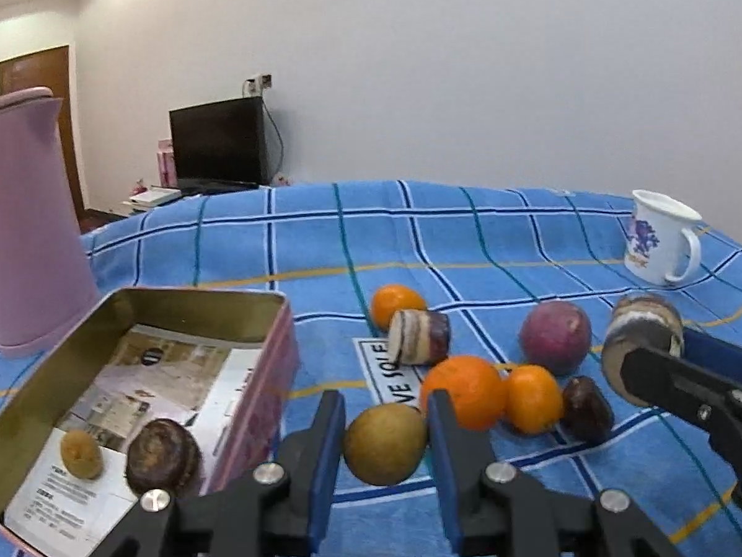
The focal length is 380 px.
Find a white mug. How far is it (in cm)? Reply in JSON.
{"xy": [660, 244], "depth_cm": 35.1}
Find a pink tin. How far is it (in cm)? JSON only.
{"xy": [278, 378], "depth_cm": 20.2}
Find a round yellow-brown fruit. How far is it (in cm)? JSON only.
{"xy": [385, 447], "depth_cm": 10.6}
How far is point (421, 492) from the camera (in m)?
0.165
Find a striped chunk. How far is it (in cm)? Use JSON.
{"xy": [420, 336], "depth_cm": 23.4}
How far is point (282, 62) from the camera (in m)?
1.471
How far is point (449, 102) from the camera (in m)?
1.267
